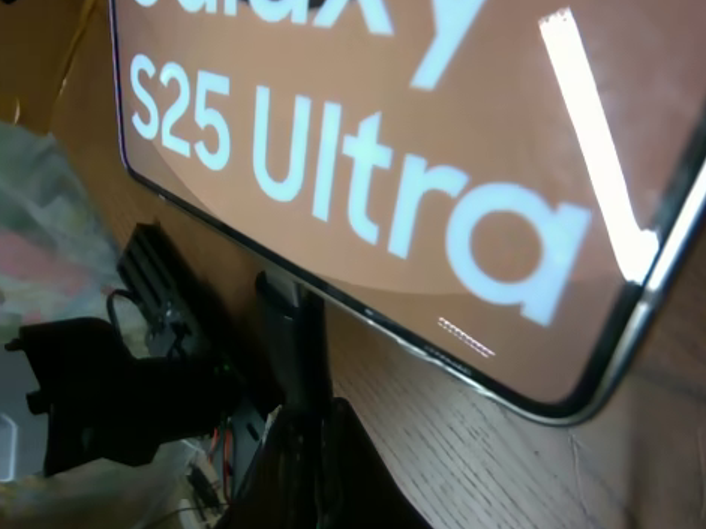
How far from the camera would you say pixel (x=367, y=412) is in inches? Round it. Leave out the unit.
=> 13
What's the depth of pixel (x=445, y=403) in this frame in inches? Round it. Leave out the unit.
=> 12
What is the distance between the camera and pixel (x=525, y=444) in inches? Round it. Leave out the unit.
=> 11
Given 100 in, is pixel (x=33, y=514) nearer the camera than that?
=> yes
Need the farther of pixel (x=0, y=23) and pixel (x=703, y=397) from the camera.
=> pixel (x=0, y=23)
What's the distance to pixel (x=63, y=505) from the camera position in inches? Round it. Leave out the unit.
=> 53
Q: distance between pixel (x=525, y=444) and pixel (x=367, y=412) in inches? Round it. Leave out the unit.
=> 4
